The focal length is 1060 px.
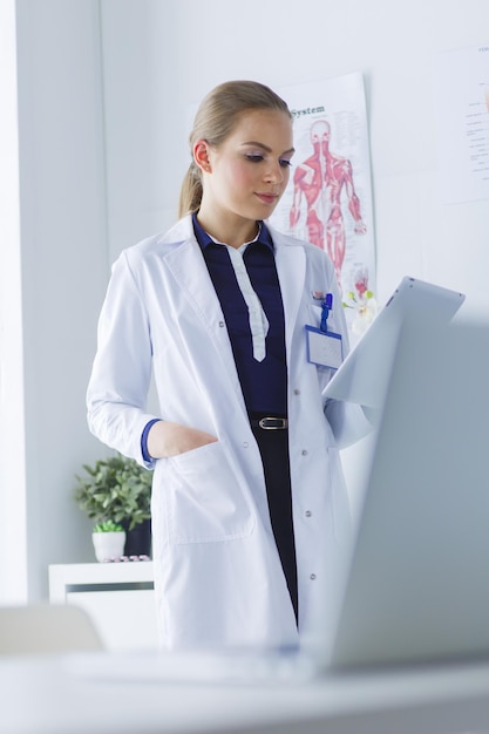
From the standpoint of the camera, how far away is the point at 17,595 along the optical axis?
314cm

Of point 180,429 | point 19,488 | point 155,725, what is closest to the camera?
point 155,725

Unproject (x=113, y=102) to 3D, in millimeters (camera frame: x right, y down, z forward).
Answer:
(-474, -955, 3814)

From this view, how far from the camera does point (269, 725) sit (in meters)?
0.27

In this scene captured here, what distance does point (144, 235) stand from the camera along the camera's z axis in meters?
3.69

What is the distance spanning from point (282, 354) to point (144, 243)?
0.36 m

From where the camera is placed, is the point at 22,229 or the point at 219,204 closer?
the point at 219,204

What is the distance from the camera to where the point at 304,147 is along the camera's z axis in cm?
346

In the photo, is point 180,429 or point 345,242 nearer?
point 180,429

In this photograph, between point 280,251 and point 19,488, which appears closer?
point 280,251

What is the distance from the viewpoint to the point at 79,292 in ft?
11.8

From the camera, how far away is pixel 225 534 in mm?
1694

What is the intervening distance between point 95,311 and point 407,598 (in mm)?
3293

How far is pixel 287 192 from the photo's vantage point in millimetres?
3471

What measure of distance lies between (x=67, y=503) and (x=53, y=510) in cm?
9

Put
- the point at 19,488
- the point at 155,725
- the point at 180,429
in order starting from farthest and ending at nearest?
the point at 19,488, the point at 180,429, the point at 155,725

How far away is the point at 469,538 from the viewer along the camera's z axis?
44cm

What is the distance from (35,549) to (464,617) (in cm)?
289

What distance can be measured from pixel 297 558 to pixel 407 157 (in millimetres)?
1905

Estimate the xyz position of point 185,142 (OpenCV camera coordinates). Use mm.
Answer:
(-204, -780, 3670)

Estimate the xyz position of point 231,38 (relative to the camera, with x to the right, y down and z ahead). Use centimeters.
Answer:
(-4, -113, 363)

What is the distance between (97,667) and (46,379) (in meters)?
3.02

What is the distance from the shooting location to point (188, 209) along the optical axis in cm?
213
